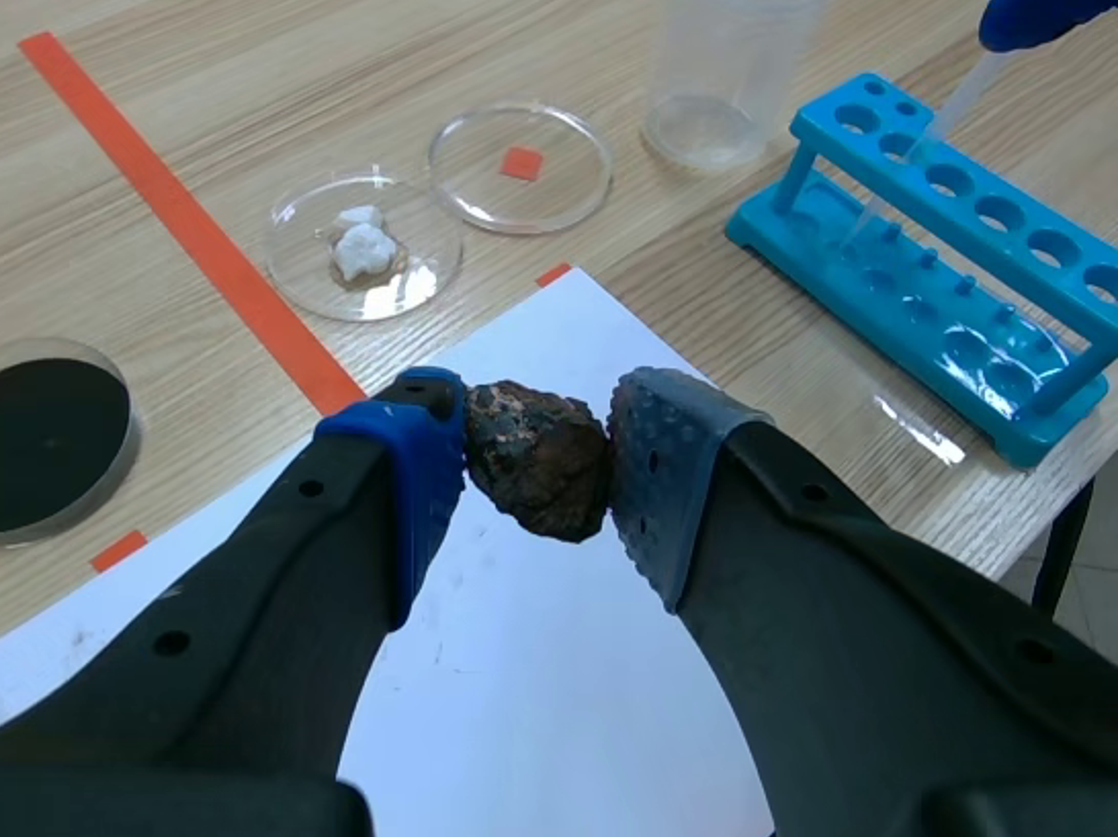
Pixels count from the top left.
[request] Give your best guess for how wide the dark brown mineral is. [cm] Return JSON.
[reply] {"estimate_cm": 2.6}
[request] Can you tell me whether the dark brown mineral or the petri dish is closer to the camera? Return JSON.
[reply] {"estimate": "dark brown mineral"}
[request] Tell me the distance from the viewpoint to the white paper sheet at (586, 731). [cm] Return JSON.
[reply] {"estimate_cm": 26.8}
